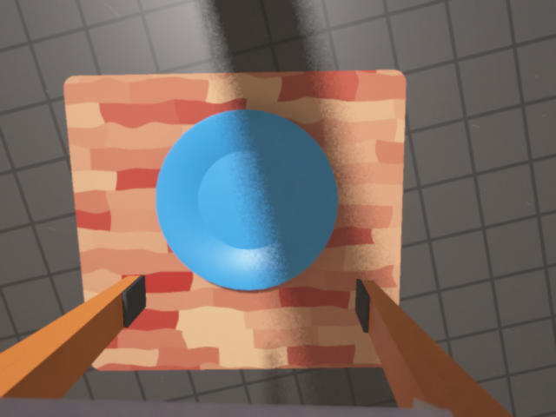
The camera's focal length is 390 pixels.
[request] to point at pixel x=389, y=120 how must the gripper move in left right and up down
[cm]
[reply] It needs 10 cm right and 7 cm up.
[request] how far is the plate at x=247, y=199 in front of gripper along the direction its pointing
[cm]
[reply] About 23 cm.
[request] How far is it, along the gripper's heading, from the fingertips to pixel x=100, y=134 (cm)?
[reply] That'd be 23 cm.
